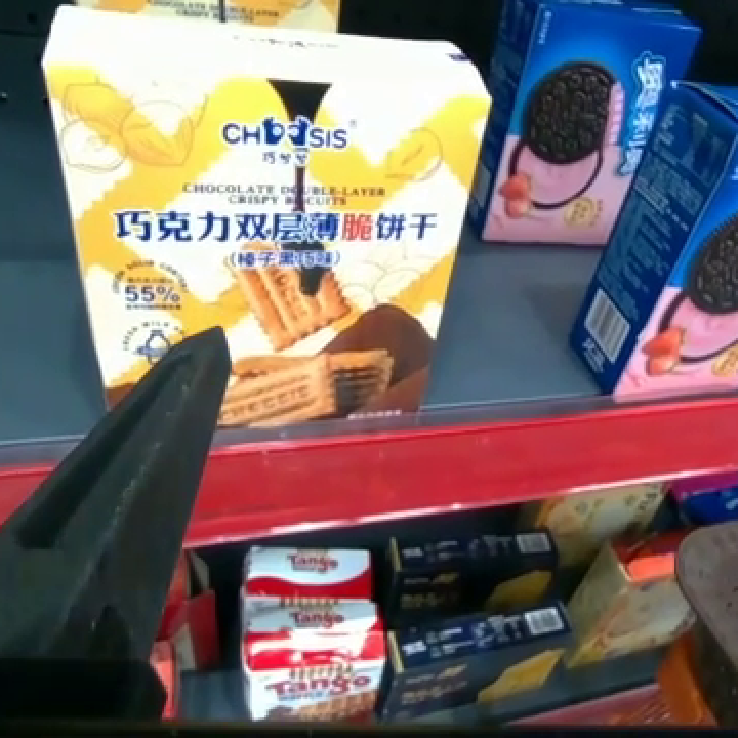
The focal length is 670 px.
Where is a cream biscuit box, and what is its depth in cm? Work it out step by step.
Location: (269, 144)
Edges: (71, 209), (457, 245)
Size in the image = √((457 − 71)² + (245 − 209)²) = 388 px
Actual size ≈ 11.6 cm
Distance = focal length × actual size ÷ size in the image = 670 × 11.6 ÷ 388 = 20.0 cm
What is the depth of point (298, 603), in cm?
51.2
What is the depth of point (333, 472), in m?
0.278
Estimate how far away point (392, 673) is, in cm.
51.9
